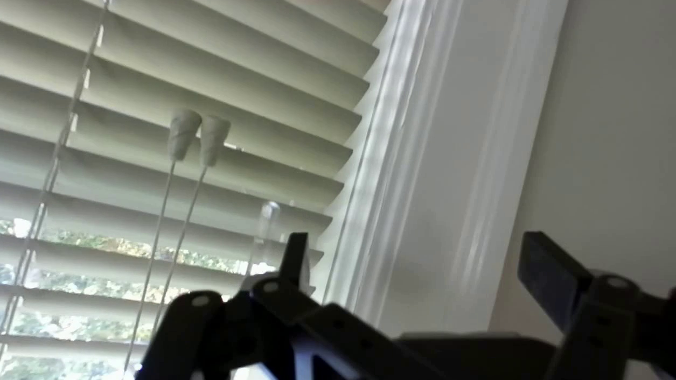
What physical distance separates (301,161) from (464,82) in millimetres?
107

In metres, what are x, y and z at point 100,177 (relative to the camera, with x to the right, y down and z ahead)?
(-0.102, -0.005, 0.172)

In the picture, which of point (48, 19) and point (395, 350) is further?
point (48, 19)

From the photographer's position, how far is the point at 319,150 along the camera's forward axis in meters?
0.217

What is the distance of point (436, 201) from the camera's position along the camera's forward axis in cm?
22.8

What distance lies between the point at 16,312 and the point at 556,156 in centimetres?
30.9

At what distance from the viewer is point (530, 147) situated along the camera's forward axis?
249 mm

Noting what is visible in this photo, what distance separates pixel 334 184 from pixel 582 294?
133 millimetres

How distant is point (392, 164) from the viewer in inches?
8.80

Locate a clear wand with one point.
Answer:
(263,227)

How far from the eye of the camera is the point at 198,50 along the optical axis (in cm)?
18.6

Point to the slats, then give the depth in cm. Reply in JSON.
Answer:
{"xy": [232, 77], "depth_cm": 19.3}

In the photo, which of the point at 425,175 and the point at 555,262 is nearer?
the point at 555,262

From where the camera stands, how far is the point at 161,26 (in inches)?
7.02

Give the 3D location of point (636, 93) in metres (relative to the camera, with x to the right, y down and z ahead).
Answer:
(0.192, -0.062, 0.251)

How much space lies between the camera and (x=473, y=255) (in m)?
0.239

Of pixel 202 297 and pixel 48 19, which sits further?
pixel 48 19

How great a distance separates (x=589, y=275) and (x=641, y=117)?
0.184 metres

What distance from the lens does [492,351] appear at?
0.090 metres
